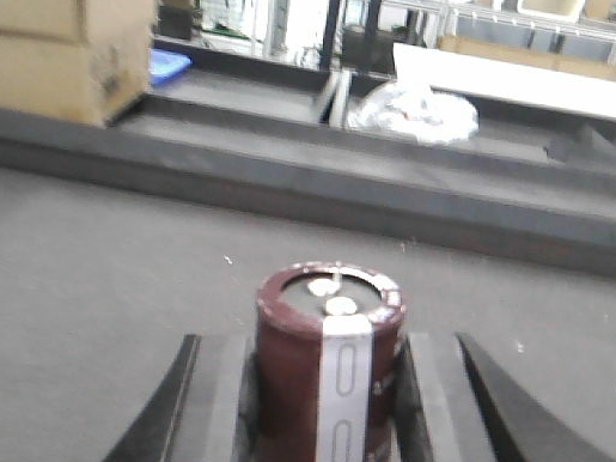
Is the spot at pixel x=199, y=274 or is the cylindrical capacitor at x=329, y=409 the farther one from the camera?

spot at pixel x=199, y=274

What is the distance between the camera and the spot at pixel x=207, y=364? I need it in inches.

4.4

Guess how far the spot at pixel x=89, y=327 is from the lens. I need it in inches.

20.1

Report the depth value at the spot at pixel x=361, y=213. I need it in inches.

28.2

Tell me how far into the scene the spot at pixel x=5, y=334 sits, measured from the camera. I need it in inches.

19.3

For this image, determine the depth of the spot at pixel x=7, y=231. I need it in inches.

24.5

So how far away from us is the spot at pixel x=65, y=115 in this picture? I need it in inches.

29.5

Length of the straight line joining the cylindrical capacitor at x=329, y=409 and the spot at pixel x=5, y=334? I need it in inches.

17.6

